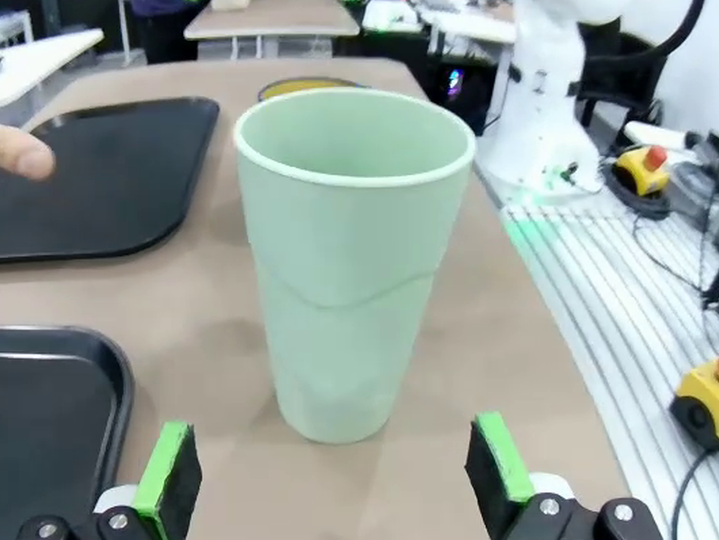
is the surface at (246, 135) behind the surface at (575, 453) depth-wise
no
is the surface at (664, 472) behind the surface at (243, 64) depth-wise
no
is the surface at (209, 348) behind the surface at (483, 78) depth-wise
no
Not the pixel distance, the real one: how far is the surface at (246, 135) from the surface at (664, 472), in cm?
47.1
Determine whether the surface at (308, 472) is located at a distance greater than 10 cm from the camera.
yes
